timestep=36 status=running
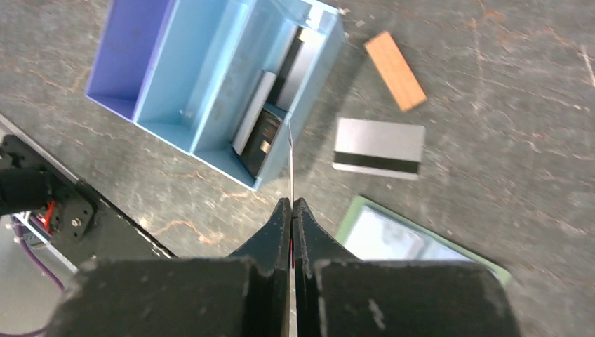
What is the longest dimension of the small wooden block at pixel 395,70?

7.6 cm

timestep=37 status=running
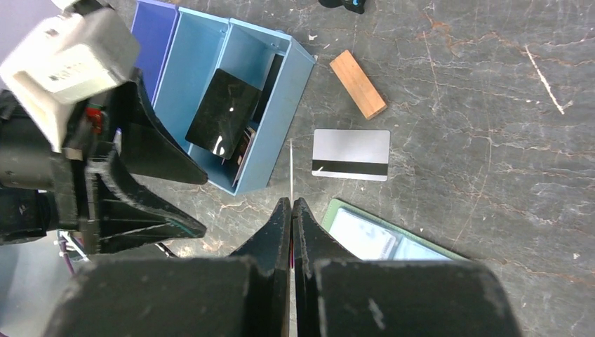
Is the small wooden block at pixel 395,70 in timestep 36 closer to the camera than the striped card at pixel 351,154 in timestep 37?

yes

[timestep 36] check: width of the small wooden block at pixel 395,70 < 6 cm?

yes

